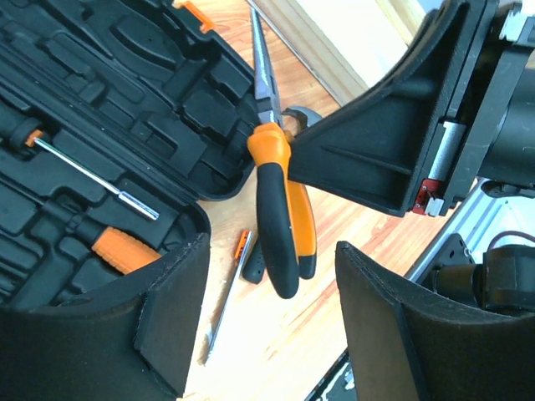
Suppose the pliers at <287, 227> and the small orange screwdriver at <127, 254> traded spots. Would the pliers at <287, 227> then be farther from the camera than the small orange screwdriver at <127, 254>?
Yes
Which side of the thin screwdriver at <242, 252> would I tap, right or left as seen in the image, to move it closer to the small orange screwdriver at <127, 254>?
Right
Quick one, camera's view: which side of the small orange screwdriver at <127, 254> is farther from the gripper, right or left?
Left
